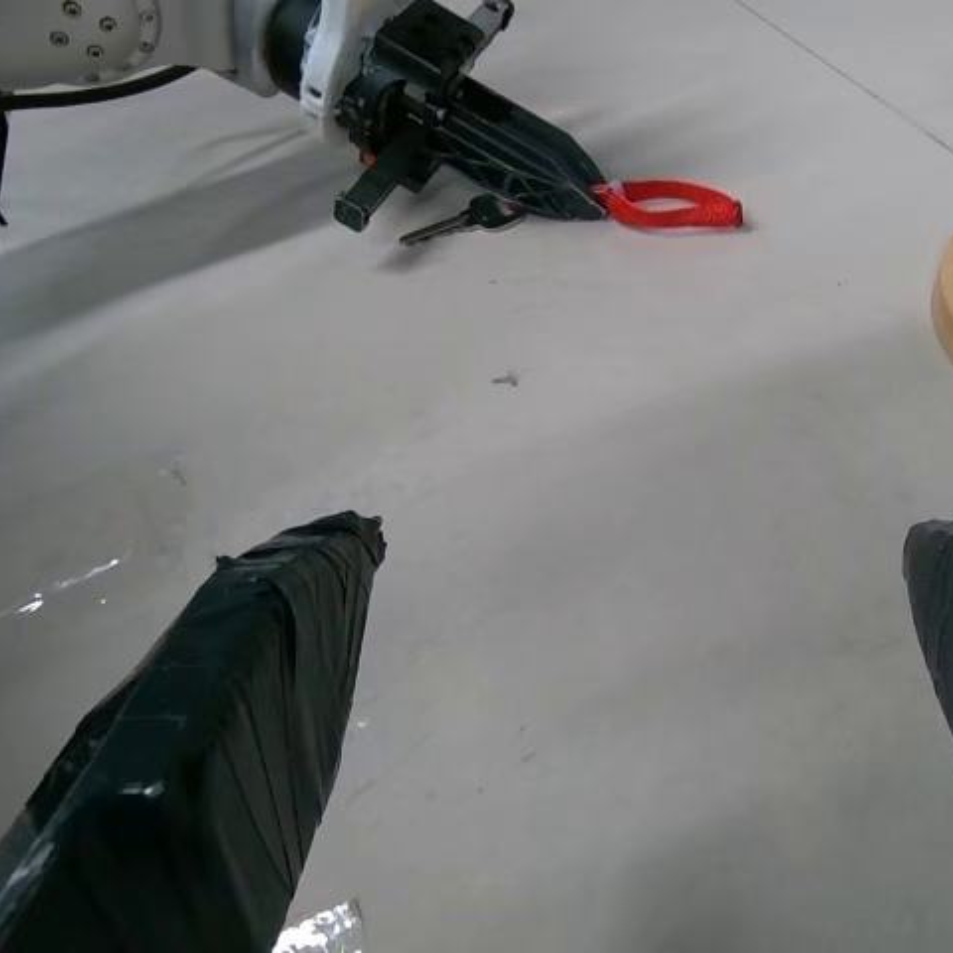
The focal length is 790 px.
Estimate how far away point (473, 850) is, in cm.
16.8
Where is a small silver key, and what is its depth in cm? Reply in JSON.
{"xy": [491, 213], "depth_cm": 31.0}
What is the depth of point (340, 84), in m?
0.280
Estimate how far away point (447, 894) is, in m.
0.163
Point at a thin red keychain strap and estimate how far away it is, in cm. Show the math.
Position in the image: (711, 209)
Edge pixels: (602, 204), (739, 204)
Apparent size = 739 − 602 = 137 px
Actual size ≈ 5.2 cm
Distance from the camera = focal length × actual size ÷ apparent size = 790 × 5.2 ÷ 137 = 30.0 cm
